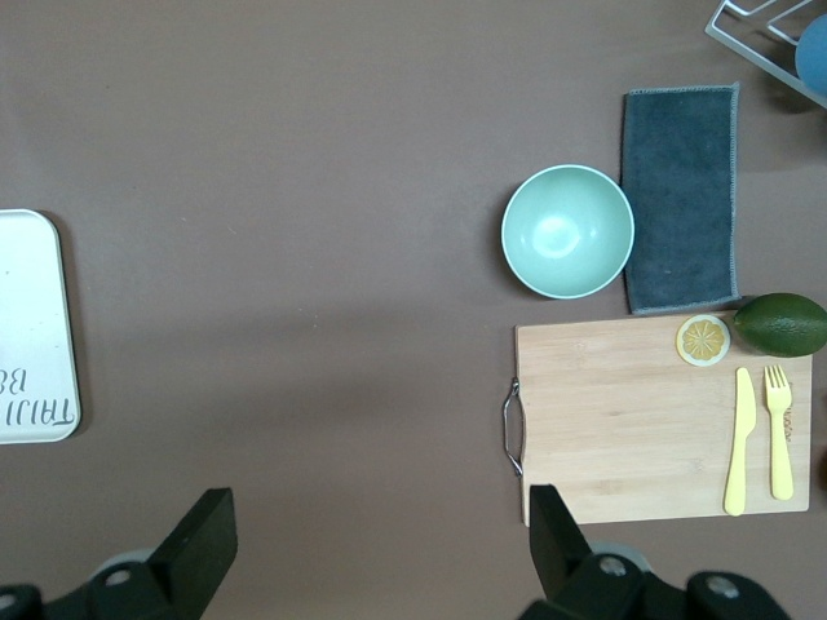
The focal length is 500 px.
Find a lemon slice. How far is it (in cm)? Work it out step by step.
Position in the image: (703, 339)
Opposite edges: (676, 340), (729, 340)
Size in the image = 729 - 676 = 53 px
Real size ≈ 5.9 cm
Depth = focal length × real size / size in the image = 500 × 5.9 / 53 = 55.7 cm
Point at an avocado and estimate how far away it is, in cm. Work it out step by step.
Position in the image: (781, 323)
Opposite edges: (779, 292), (779, 355)
Size in the image = 355 - 292 = 63 px
Real size ≈ 6.5 cm
Depth = focal length × real size / size in the image = 500 × 6.5 / 63 = 51.6 cm
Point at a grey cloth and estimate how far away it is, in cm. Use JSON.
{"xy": [680, 196], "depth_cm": 54.2}
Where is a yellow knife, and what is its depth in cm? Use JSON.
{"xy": [738, 439], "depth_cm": 56.3}
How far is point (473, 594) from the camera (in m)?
0.598
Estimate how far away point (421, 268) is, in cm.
55.7
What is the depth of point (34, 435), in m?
0.578
